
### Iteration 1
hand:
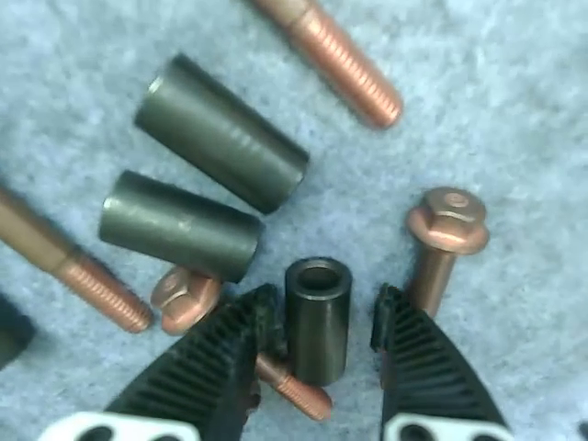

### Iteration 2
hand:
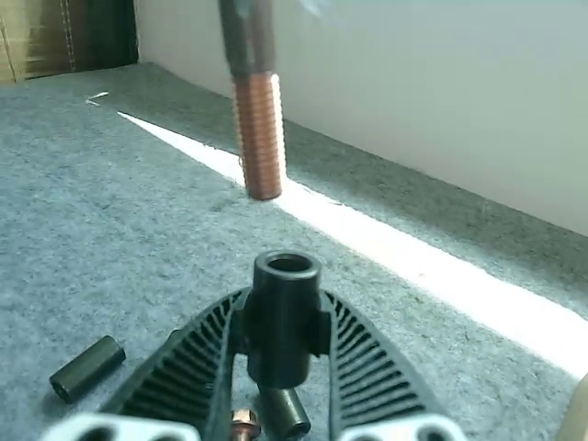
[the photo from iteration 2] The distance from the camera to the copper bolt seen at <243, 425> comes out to 20.2 centimeters.
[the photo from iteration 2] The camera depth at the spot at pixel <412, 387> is 8.4 centimeters.
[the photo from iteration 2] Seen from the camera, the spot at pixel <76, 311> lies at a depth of 26.5 centimeters.
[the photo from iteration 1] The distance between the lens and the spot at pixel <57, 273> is 10.4 centimeters.
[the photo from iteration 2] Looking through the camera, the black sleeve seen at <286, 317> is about 11.7 centimeters away.
